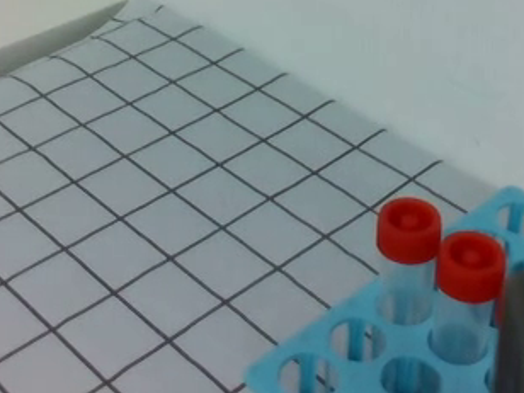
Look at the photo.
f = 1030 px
Q1. How long would the red-capped test tube at (407, 230) be if I held it up to a ruler? (Unit: millimetres) Reply in plain English.
A1. The estimated length of the red-capped test tube at (407, 230) is 54 mm.

Q2. How broad is the red-capped test tube at (407, 230)? (Unit: millimetres) Reply in plain English.
A2. The width of the red-capped test tube at (407, 230) is 24 mm.

Q3. How far away from the viewer does the red-capped test tube at (407, 230) sit? (Unit: millimetres) Reply in plain English.
A3. The camera is separated from the red-capped test tube at (407, 230) by 444 mm.

